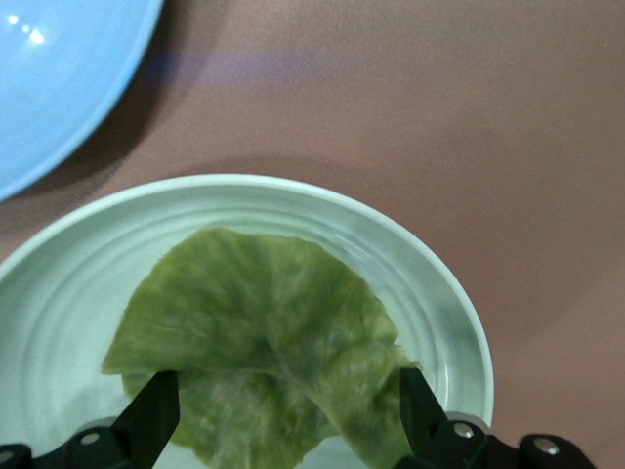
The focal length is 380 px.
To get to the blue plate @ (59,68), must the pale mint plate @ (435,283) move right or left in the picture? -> Left
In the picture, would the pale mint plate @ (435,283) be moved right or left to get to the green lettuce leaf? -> Left
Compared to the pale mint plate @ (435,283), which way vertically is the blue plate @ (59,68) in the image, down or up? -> Up
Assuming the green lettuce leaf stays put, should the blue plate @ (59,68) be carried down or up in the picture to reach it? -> Down
